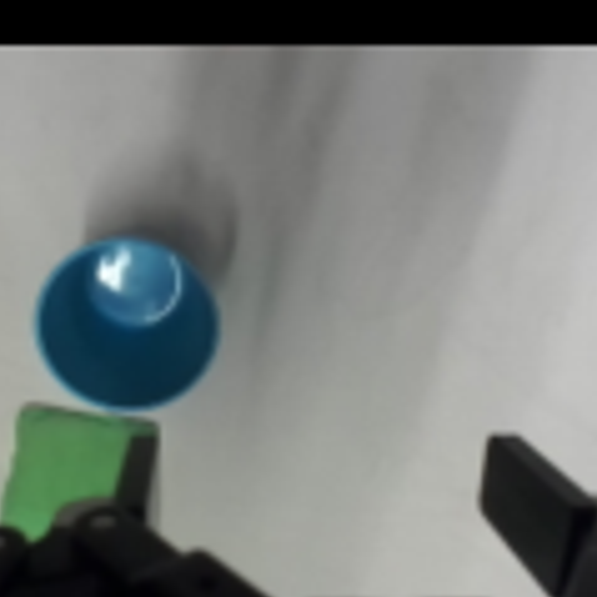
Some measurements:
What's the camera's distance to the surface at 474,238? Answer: It's about 360 mm away.
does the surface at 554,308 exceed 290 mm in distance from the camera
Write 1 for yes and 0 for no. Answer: 1
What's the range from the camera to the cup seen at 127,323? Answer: Maybe 332 mm.
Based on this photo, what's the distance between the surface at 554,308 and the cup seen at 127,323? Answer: About 249 mm apart.
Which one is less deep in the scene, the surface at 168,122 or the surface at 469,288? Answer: The surface at 168,122 is nearer the lens.
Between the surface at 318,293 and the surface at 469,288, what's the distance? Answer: My estimate is 87 mm.
